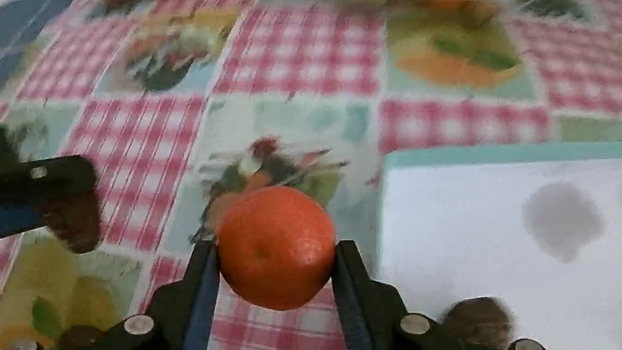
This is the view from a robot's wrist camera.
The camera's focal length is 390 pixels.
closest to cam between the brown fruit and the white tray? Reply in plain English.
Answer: Comparing the brown fruit and the white tray, the smaller distance from the camera belongs to the brown fruit.
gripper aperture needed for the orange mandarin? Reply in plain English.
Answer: Edge to edge, the orange mandarin spans 3.5 cm.
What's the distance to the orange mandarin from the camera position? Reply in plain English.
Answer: In this image, the depth of the orange mandarin is roughly 10.7 cm.
